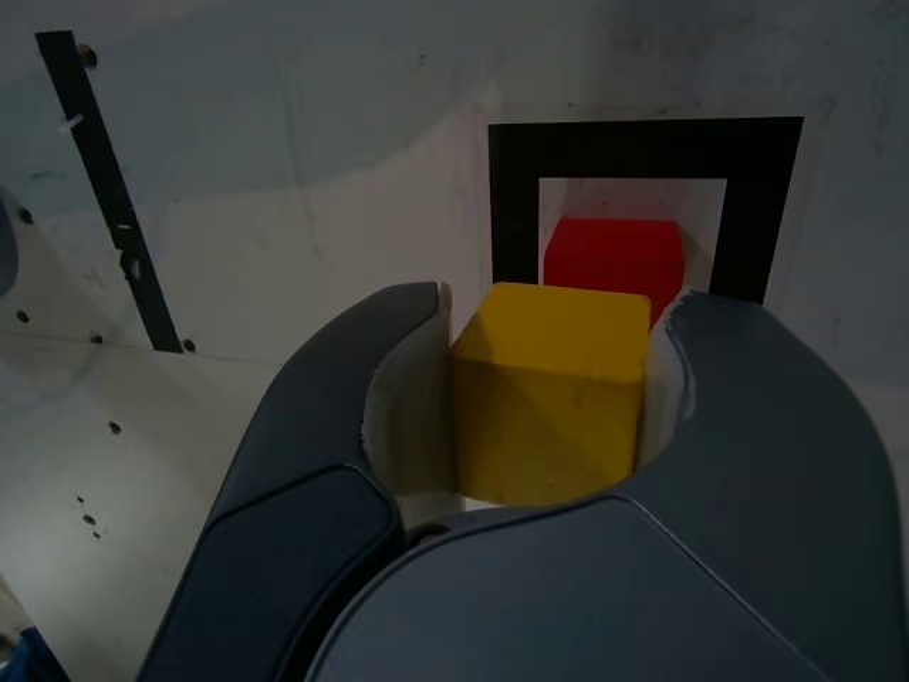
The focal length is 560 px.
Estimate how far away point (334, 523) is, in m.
0.066
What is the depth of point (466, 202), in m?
0.208
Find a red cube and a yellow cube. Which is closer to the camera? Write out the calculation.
Red cube: pixel (627, 256), depth ≈ 16.1 cm
Yellow cube: pixel (550, 382), depth ≈ 10.0 cm
Compare the depths: 10.0 < 16.1
Closer: yellow cube
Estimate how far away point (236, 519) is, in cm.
6.8
